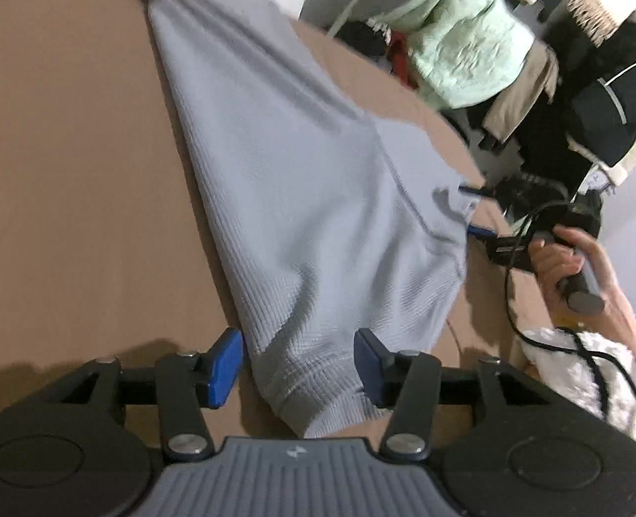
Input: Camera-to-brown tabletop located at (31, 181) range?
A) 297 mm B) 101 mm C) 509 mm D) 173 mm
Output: D
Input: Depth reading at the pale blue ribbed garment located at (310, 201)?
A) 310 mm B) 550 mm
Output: A
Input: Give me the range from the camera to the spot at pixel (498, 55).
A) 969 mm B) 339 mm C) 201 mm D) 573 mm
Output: A
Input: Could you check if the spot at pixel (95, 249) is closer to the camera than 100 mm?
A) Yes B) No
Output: B
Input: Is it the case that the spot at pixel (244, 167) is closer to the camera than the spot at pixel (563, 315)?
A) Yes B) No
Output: A
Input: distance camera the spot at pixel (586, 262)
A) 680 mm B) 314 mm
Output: B
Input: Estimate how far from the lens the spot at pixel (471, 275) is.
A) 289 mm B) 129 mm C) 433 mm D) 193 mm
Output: C
